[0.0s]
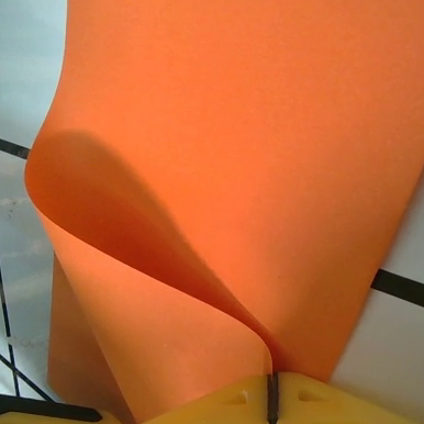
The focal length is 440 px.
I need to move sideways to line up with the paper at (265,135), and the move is 0.2cm to the left.
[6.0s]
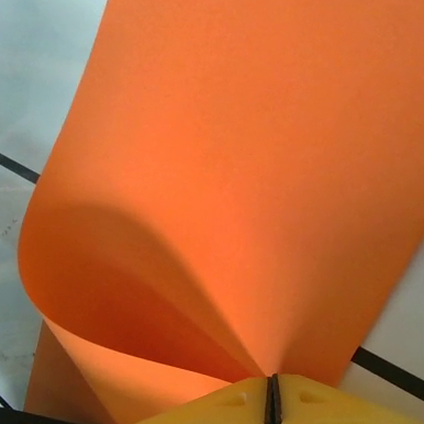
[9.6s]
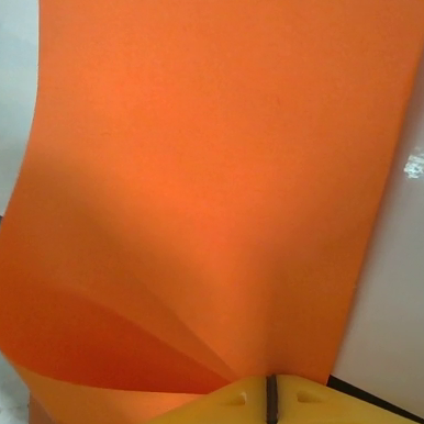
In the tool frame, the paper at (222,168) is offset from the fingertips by 1.0cm to the left, 4.7cm up and 1.3cm forward.
